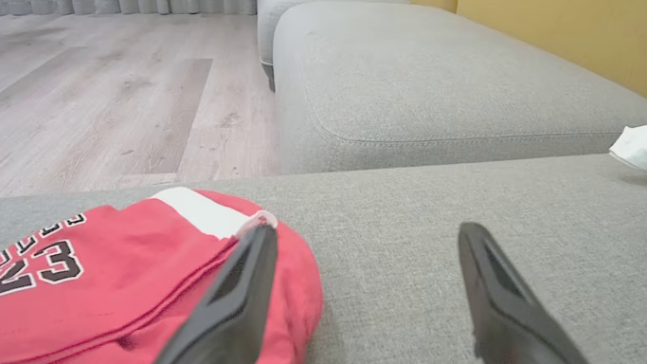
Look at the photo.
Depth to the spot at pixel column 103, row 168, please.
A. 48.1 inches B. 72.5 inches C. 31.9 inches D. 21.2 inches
A
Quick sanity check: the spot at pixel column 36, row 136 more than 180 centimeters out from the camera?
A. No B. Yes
A
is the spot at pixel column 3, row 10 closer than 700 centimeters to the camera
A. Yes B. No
A
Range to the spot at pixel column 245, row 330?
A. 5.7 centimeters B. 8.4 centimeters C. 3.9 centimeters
B
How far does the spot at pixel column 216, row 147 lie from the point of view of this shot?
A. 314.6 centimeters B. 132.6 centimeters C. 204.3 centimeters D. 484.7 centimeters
B
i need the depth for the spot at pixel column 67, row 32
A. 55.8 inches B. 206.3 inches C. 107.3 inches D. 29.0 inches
C
